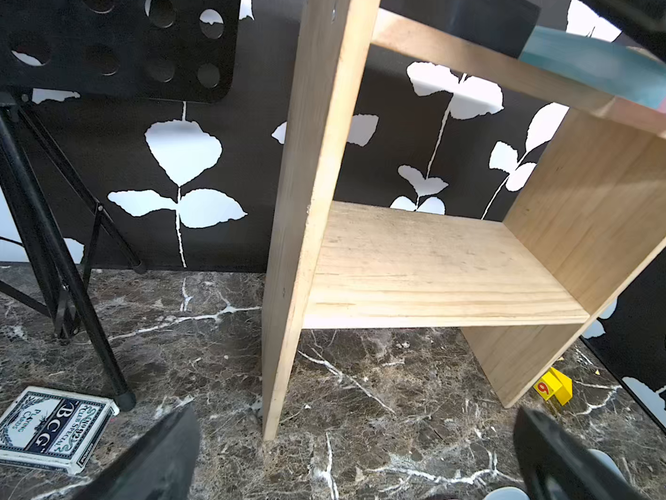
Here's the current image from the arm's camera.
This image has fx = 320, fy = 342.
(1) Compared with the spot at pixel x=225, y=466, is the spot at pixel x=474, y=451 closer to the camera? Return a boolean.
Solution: false
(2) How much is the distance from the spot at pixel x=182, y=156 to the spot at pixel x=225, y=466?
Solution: approx. 0.398 m
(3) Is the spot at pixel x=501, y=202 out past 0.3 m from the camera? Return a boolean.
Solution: true
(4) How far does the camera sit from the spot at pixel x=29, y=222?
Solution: approx. 0.333 m
